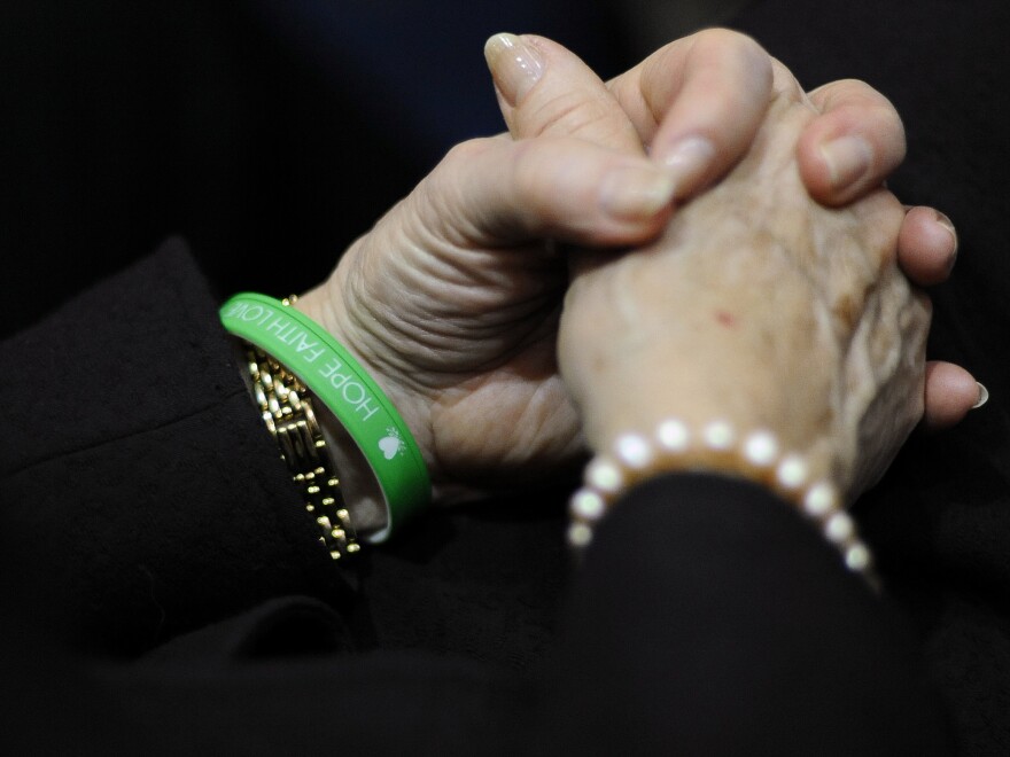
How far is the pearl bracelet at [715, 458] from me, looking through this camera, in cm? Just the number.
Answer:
28.9
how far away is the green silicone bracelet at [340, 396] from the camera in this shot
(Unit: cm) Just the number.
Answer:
37.1
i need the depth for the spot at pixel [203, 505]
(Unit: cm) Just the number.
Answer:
35.5
